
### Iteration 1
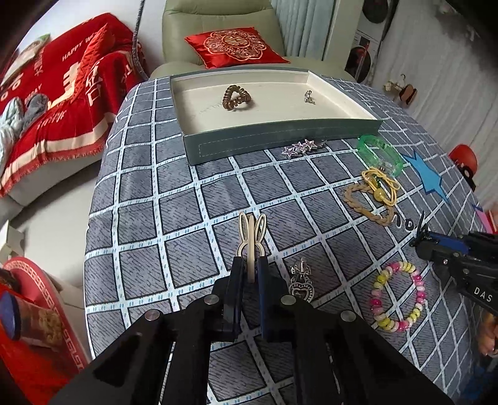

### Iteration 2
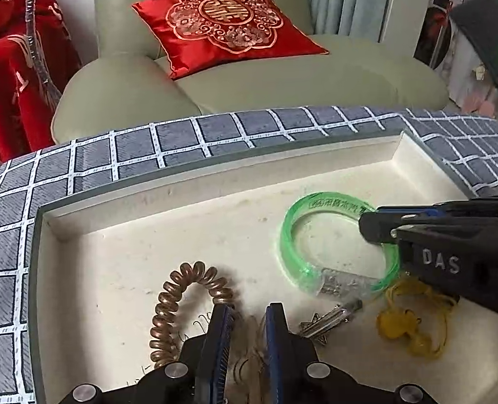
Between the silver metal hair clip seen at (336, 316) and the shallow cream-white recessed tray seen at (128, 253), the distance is 12 cm.
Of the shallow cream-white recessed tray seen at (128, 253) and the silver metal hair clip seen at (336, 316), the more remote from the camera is the shallow cream-white recessed tray.
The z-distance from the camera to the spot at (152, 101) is 46 cm.
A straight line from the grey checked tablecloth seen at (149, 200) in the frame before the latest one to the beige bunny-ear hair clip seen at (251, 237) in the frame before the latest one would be 9 cm long.
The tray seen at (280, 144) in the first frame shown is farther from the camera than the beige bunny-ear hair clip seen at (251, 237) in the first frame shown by 6 cm.
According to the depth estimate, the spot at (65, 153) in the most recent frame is 24 cm from the camera.
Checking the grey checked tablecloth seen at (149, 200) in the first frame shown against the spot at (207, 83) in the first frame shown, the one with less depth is the grey checked tablecloth seen at (149, 200) in the first frame shown.
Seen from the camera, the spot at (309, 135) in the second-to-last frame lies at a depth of 20 cm.
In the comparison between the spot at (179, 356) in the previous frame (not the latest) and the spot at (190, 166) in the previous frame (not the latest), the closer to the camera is the spot at (179, 356) in the previous frame (not the latest).
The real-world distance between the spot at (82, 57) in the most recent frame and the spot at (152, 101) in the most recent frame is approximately 102 cm.
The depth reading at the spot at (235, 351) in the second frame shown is 13 cm.
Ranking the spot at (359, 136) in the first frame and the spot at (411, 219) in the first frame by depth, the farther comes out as the spot at (359, 136) in the first frame.
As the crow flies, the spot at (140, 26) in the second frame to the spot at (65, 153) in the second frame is 70 cm.
